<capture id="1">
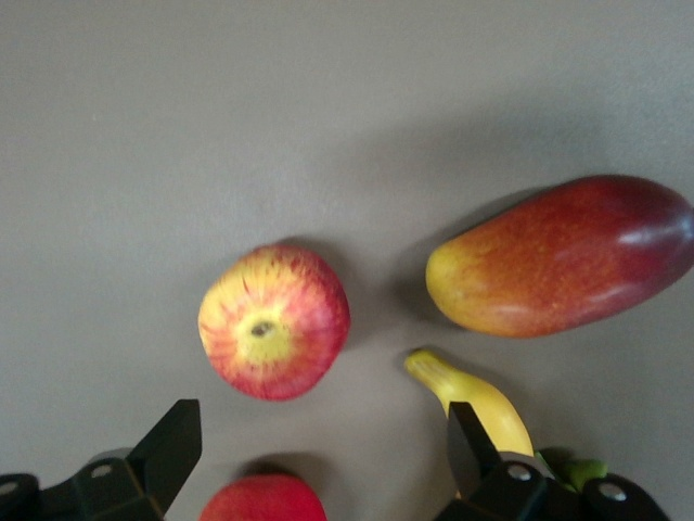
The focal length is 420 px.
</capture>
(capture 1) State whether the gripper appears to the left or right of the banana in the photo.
Left.

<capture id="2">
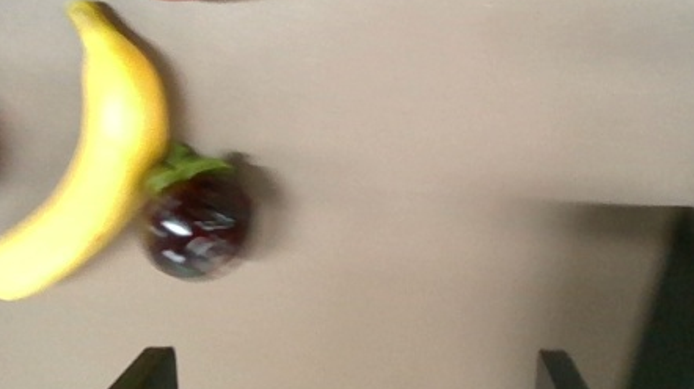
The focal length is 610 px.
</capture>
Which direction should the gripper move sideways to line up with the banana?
Left.

